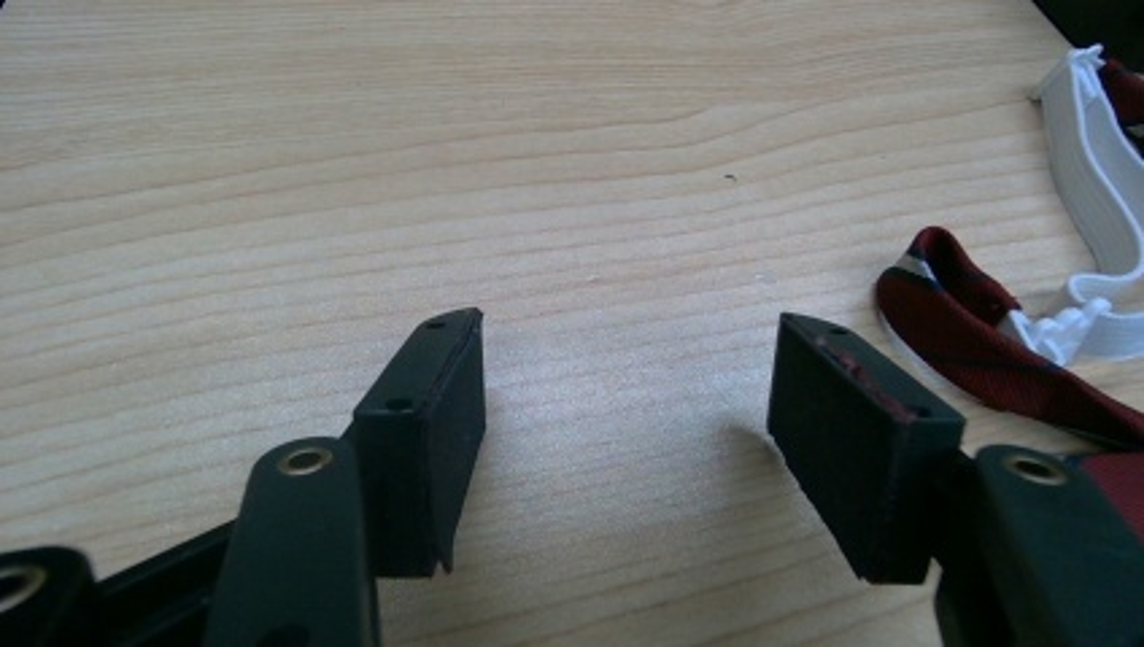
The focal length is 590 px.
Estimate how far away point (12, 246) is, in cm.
12.4
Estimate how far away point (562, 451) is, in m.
0.109
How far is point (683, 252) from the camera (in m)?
0.133
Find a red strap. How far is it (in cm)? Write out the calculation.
Location: (942, 303)
Endpoints: (900, 263), (1087, 437)
Apparent size = sqrt((1087 - 900)**2 + (437 - 263)**2) = 255 px
Physical size ~ 4.9 cm
Distance = focal length * physical size / apparent size = 590 * 4.9 / 255 = 11.3 cm
